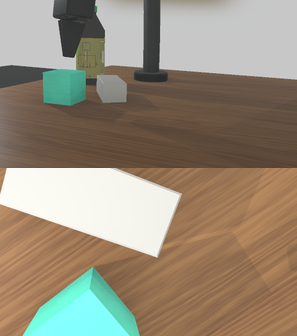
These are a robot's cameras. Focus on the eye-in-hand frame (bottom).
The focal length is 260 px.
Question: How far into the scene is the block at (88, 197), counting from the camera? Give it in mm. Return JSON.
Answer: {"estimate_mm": 148}

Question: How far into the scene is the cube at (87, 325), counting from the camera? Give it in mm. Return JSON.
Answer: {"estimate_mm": 144}

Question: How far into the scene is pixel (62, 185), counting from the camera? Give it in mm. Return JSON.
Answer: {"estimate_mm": 144}

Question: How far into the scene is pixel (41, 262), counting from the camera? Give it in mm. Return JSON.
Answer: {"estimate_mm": 184}

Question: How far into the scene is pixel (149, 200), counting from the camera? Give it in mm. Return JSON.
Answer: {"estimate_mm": 154}

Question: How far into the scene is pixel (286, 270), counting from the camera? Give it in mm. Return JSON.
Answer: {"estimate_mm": 218}

